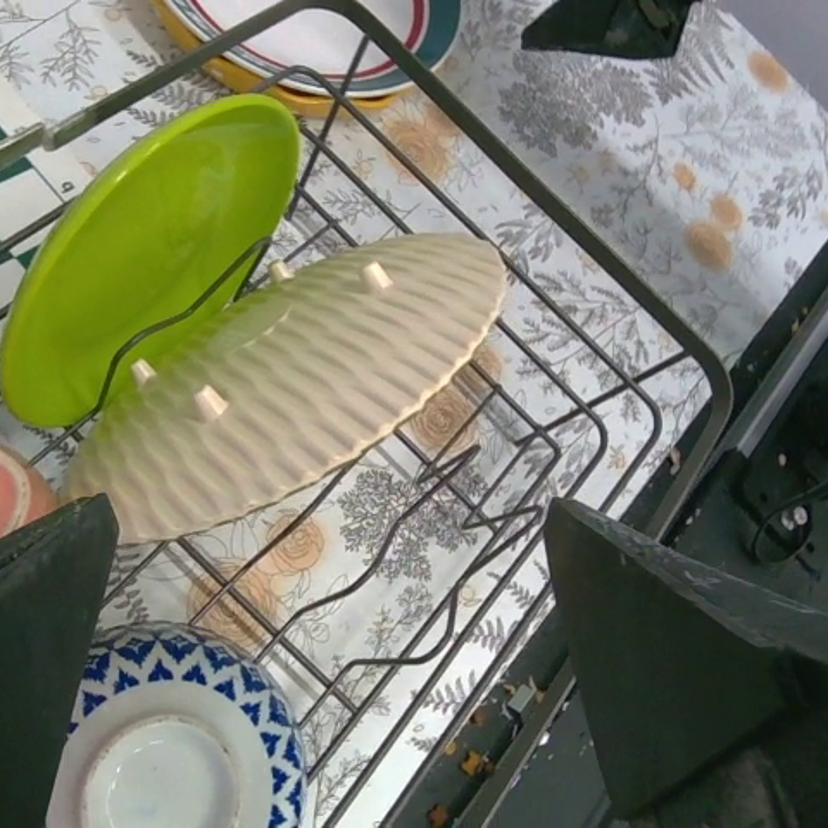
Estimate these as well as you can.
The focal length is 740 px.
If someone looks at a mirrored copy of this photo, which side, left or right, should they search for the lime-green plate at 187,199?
right

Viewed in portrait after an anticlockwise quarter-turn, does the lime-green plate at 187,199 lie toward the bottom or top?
bottom

